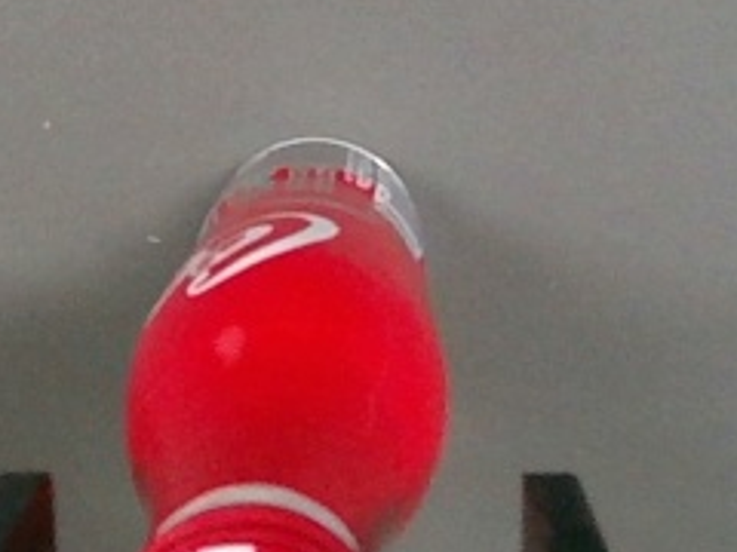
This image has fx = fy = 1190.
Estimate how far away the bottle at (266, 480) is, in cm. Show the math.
Real size: about 4.1 cm
Edge pixels: (134, 468), (422, 495)
Size in the image = sqrt((422 - 134)^2 + (495 - 468)^2) = 289 px
Depth = focal length * real size / size in the image = 1190 * 4.1 / 289 = 16.9 cm
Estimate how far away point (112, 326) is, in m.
0.30
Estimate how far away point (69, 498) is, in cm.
30.9
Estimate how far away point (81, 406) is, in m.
0.30
